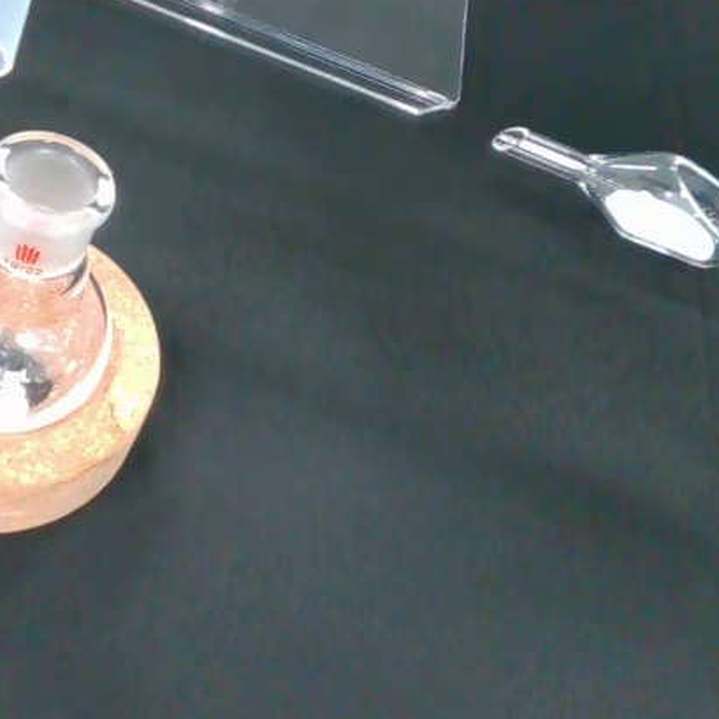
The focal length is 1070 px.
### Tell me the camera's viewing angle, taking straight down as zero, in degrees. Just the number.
39

